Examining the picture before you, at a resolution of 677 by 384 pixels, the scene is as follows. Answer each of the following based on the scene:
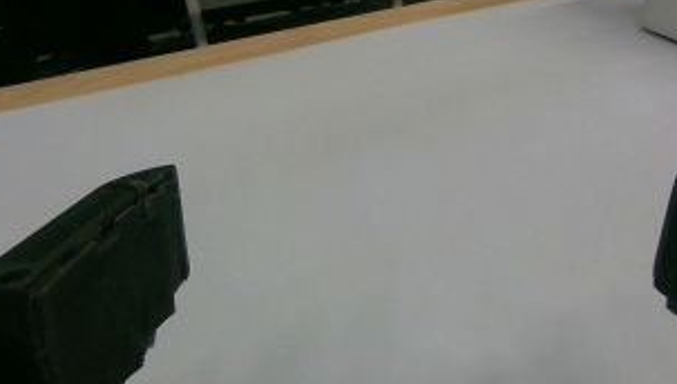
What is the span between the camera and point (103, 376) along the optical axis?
70mm

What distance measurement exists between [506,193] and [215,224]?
0.149 m

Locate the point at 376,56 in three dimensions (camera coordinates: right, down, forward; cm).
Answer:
(3.1, -11.0, 38.9)

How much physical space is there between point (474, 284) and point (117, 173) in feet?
0.678

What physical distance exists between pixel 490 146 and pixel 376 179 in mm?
74

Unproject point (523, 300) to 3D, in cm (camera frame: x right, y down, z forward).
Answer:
(7.7, 4.5, 19.7)

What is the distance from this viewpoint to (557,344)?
18.0 centimetres

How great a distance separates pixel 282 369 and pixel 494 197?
0.135 metres

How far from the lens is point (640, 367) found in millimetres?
171

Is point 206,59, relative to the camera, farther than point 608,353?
Yes

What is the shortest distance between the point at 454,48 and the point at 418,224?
8.53 inches

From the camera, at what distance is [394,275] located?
21.2cm

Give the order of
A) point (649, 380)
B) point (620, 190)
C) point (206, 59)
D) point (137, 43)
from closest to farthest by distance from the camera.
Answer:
point (649, 380) < point (620, 190) < point (206, 59) < point (137, 43)

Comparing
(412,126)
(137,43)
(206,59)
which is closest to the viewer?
(412,126)

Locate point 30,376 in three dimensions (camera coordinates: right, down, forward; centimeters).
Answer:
(-3.7, 2.2, 6.1)

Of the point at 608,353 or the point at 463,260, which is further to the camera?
the point at 463,260

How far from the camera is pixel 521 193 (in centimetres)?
24.9

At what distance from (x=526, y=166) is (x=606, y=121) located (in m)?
0.078

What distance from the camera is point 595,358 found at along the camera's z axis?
17.5 centimetres

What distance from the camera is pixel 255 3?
6.653 feet

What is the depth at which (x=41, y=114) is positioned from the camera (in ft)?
1.124

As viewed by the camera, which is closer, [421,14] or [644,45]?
[644,45]

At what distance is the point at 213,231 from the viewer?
24.2cm
